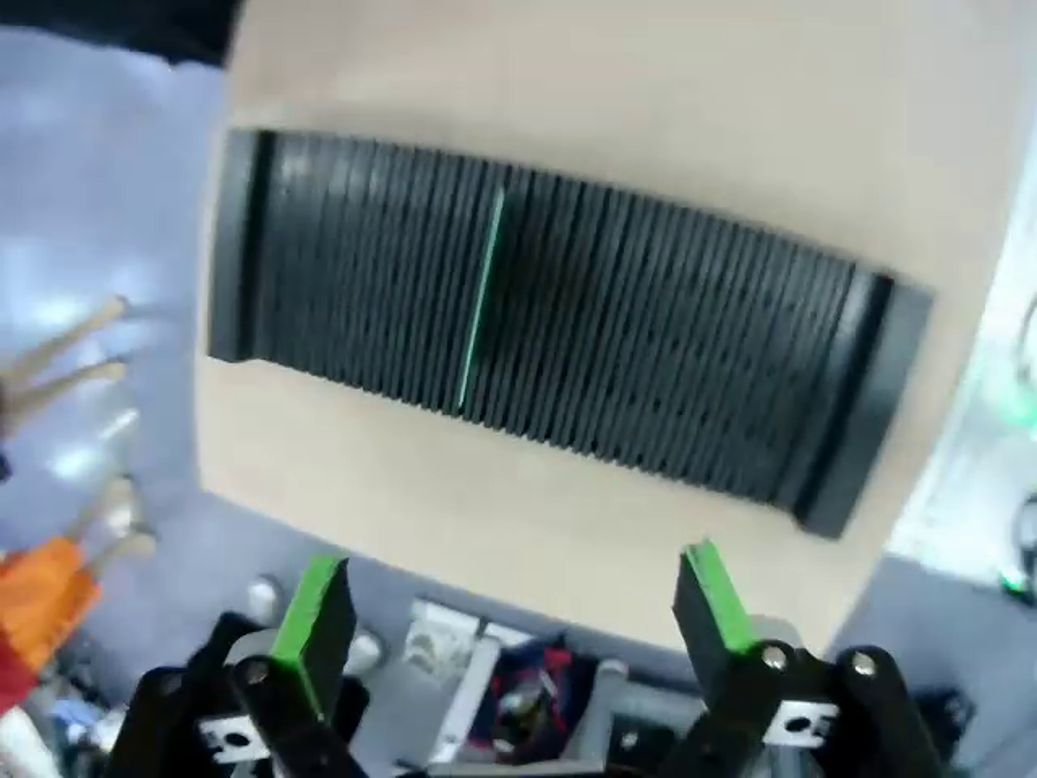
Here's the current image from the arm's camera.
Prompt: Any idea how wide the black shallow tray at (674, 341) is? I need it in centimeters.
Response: Approximately 17.3 cm.

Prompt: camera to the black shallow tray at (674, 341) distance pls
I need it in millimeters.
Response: Approximately 358 mm.

